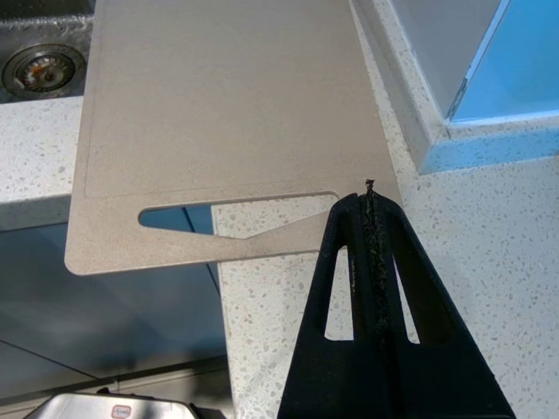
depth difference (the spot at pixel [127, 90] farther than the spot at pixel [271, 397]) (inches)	4.5
